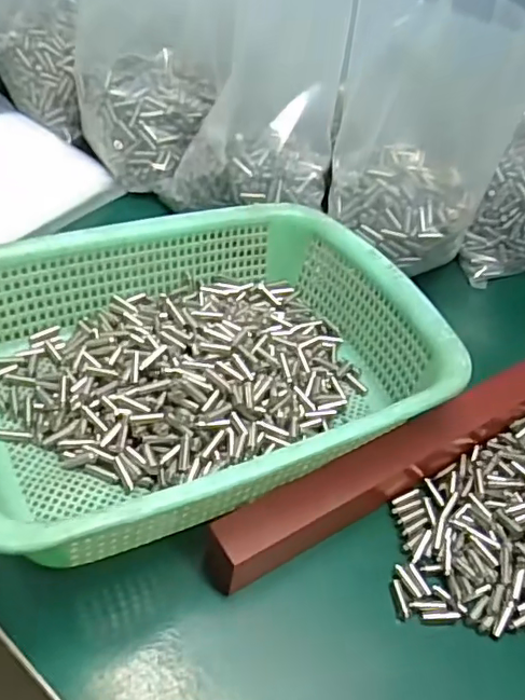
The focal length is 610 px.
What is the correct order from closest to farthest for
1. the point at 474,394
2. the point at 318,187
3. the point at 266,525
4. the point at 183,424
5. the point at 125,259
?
the point at 266,525, the point at 183,424, the point at 474,394, the point at 125,259, the point at 318,187

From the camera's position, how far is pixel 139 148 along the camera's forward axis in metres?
0.55

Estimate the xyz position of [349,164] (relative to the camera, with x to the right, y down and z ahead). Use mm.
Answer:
(74, -157, 512)

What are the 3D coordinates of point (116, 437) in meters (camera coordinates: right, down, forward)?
(-0.087, 0.052, 0.365)

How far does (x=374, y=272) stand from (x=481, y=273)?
0.574 feet

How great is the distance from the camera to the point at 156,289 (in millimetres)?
455

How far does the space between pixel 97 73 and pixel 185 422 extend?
35.6 cm

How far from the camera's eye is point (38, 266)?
403 millimetres

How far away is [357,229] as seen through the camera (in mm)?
490

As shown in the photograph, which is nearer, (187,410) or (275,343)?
(187,410)

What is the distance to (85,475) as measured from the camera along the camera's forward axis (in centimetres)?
35.6

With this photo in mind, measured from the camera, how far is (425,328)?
38.4cm

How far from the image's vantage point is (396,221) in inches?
18.84

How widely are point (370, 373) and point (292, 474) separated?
12.4cm

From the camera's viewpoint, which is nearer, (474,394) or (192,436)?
(192,436)

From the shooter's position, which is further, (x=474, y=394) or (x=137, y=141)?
(x=137, y=141)

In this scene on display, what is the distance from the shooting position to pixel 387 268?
0.42 metres

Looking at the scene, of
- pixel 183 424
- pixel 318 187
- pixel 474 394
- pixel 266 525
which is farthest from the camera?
pixel 318 187

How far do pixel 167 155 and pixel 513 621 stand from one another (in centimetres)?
45.9

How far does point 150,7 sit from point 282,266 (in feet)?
0.90

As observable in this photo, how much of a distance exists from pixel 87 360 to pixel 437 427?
9.03 inches

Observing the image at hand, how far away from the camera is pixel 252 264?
482mm

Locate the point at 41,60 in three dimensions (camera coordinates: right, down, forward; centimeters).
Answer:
(-21.1, -27.6, 58.7)
